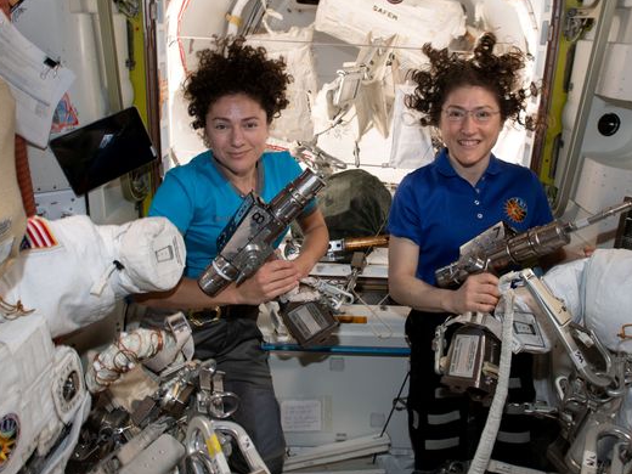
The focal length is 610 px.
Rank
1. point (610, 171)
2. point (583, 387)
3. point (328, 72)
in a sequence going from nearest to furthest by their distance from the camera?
point (583, 387)
point (610, 171)
point (328, 72)

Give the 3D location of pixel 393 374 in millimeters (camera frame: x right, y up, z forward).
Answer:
(359, -639, 2795)

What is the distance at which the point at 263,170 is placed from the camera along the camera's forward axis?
2.51 metres

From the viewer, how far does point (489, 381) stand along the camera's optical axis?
5.64 ft

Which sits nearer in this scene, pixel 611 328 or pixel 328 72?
pixel 611 328

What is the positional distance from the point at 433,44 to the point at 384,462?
3057 millimetres

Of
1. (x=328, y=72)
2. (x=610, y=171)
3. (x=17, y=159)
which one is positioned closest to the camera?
(x=17, y=159)

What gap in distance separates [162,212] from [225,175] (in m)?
0.32

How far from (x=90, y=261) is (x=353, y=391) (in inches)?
63.7

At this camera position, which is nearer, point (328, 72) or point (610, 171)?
point (610, 171)

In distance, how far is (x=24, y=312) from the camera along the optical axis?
4.53 ft

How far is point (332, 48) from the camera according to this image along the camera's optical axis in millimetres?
5041

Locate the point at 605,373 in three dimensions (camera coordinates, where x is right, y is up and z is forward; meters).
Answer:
(0.72, -0.34, 1.48)

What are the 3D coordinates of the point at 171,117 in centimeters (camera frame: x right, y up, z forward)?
(-100, 83, 428)

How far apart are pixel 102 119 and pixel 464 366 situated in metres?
1.83

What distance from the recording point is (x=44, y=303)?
4.92 ft

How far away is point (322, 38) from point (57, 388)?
428cm

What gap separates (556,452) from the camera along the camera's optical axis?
1735mm

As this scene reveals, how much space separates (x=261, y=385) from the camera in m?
2.36

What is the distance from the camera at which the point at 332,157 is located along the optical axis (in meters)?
4.58

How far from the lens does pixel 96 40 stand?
2558 millimetres

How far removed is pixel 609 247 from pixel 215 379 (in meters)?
2.01

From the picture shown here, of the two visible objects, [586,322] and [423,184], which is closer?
[586,322]
